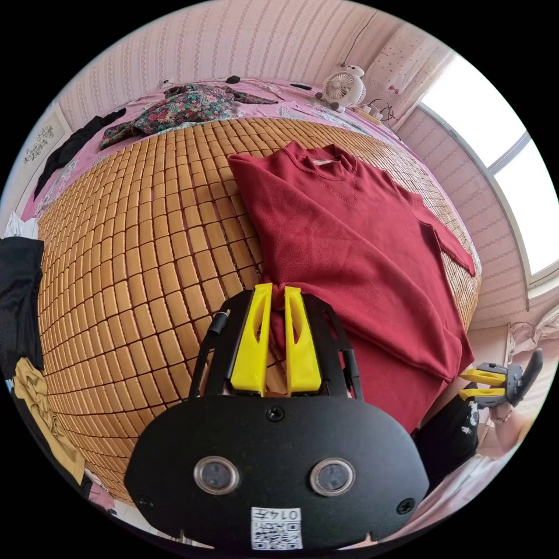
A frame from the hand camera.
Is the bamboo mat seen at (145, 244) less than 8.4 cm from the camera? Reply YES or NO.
NO
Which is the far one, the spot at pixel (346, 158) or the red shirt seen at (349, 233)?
The spot at pixel (346, 158), it's more distant.
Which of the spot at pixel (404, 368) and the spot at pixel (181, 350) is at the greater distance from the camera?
I'd go with the spot at pixel (404, 368).
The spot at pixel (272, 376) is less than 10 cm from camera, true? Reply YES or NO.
NO
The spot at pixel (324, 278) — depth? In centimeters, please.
The spot at pixel (324, 278) sits about 20.7 cm away.
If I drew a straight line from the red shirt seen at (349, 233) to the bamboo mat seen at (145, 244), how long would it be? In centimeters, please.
The distance is about 29.9 cm.
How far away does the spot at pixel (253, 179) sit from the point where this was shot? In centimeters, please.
The depth is 20.4 cm.
